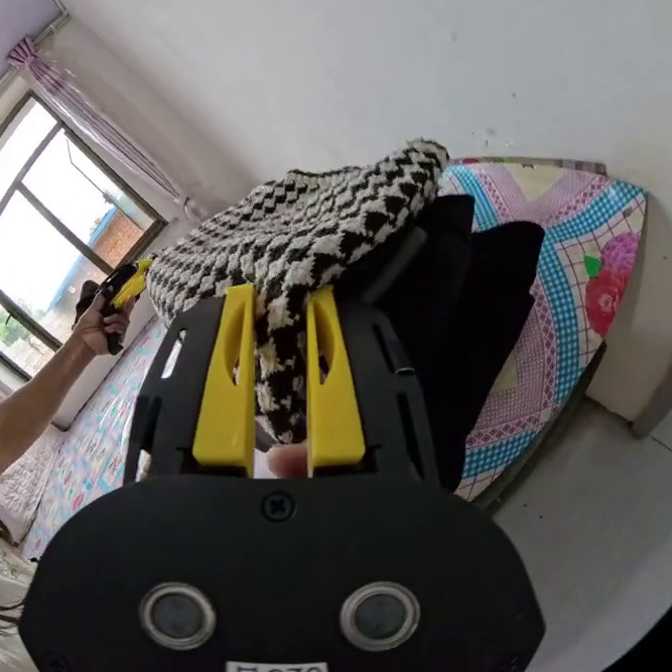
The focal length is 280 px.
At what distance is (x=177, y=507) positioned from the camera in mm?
45

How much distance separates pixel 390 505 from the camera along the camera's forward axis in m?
0.053

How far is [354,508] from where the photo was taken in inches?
2.03

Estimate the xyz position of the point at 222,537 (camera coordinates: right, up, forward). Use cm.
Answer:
(-1.9, -3.8, 4.3)

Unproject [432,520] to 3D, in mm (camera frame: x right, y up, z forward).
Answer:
(21, -37, 51)

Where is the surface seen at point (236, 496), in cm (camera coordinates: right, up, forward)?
(-1.8, -3.2, 4.9)

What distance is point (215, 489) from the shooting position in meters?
0.050

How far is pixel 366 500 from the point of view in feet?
0.174

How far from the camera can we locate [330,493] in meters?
0.053

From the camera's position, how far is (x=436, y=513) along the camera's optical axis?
0.052m

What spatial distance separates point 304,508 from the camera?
5.0cm

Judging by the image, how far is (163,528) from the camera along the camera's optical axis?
4.1cm
